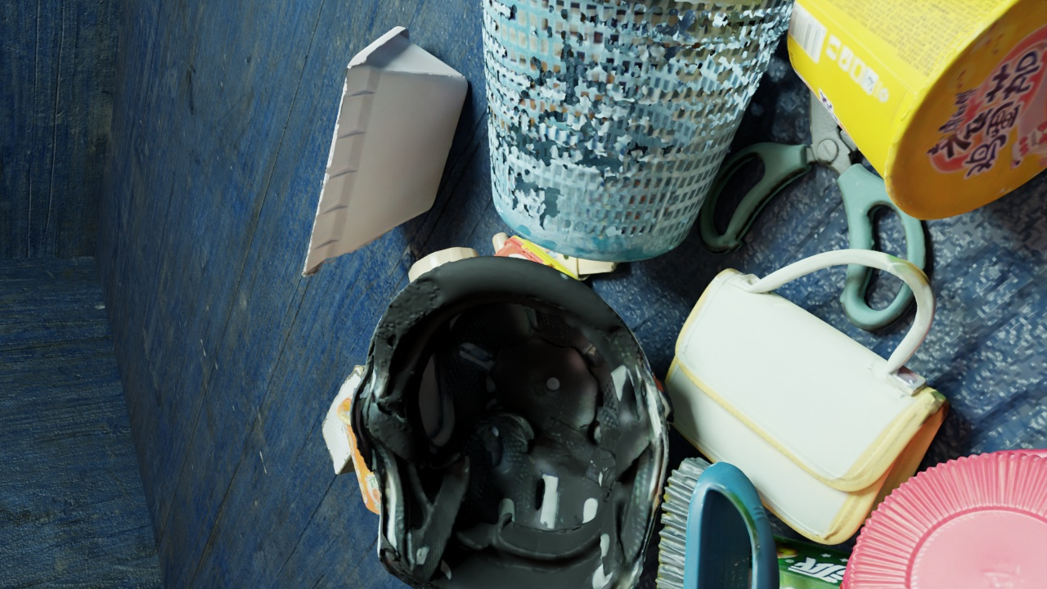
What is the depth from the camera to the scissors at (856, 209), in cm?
49.9
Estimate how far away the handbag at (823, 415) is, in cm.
47.2
